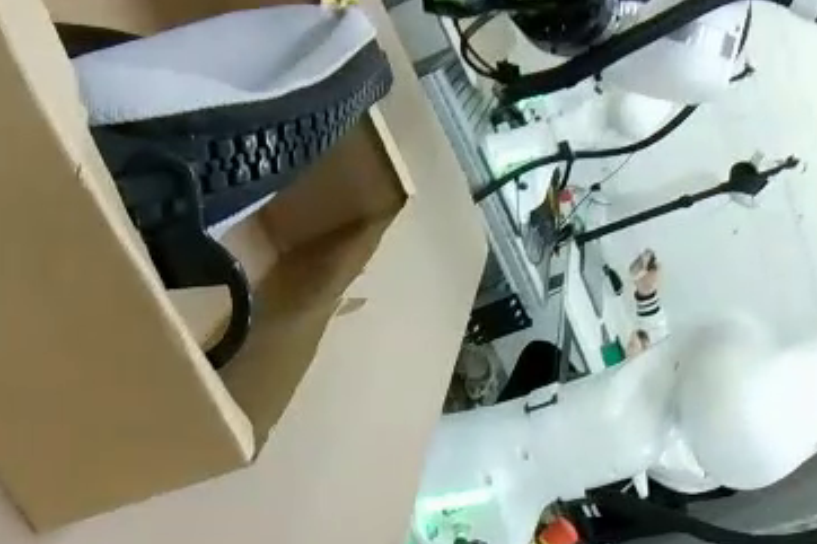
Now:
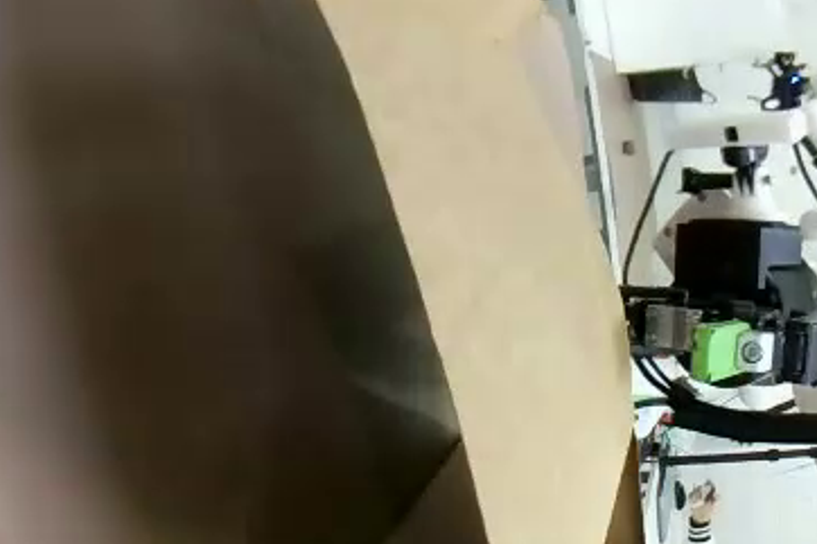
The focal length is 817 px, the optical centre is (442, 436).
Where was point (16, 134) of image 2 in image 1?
out of view
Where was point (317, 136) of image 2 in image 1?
out of view
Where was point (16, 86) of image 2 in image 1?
out of view
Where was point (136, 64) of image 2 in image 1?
out of view
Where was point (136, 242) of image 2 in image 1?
out of view
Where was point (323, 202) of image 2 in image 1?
out of view
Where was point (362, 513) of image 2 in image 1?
out of view
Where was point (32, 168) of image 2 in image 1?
out of view
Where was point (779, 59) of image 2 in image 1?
out of view
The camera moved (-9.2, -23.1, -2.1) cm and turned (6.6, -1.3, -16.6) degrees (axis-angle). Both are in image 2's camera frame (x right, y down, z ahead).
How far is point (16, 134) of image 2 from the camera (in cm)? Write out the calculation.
In image 1: out of view, so can't triangulate
Estimated depth ≈ 14.6 cm
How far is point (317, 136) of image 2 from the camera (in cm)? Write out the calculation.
In image 1: out of view, so can't triangulate
Estimated depth ≈ 26.7 cm
